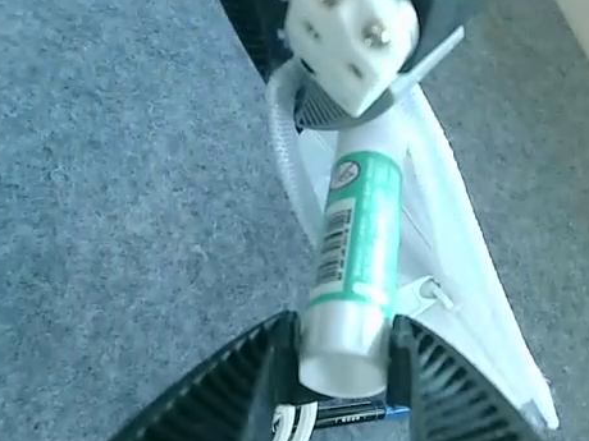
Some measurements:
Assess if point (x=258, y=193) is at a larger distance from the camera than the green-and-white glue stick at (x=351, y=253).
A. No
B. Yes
B
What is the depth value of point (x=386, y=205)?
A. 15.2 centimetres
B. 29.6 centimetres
A
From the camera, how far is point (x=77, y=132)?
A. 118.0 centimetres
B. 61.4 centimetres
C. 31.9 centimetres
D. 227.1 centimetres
C
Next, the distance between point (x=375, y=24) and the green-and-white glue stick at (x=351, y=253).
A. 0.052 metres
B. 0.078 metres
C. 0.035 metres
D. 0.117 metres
A
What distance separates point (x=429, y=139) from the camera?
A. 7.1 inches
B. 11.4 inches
A
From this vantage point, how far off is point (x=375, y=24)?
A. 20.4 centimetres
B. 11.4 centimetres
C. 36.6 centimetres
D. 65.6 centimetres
B
